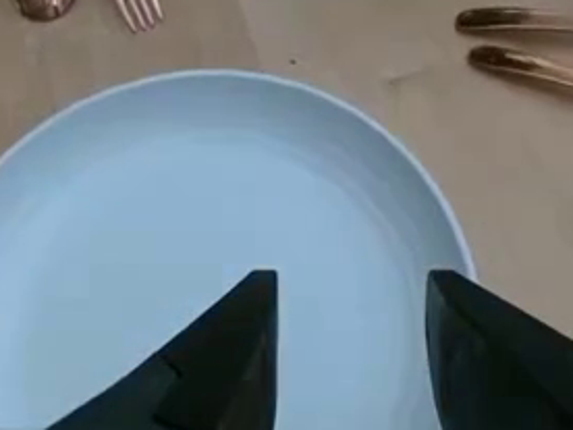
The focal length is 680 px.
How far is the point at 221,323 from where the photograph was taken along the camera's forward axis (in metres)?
0.084

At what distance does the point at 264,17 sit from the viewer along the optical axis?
0.312 meters

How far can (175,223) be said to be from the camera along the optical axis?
0.871ft

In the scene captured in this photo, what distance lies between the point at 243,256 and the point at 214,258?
11mm

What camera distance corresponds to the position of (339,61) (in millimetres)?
299

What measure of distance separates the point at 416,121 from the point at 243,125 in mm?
74

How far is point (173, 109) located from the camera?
10.70 inches

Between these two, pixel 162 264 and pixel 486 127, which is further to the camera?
pixel 486 127

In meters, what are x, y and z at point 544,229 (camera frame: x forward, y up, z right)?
(0.262, -0.006, 0.101)

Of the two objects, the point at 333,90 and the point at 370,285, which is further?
the point at 333,90

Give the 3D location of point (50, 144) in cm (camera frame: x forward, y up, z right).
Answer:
(26.2, 2.8, -9.2)

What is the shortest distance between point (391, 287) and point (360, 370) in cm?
3.2

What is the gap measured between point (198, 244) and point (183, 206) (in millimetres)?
17

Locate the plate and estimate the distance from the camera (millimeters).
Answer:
[123,277], 258 millimeters

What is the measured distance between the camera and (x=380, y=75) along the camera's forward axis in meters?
0.295

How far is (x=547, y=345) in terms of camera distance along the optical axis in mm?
78

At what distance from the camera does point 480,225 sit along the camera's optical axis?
0.264m

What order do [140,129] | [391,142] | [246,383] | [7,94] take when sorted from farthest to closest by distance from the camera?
[7,94], [140,129], [391,142], [246,383]
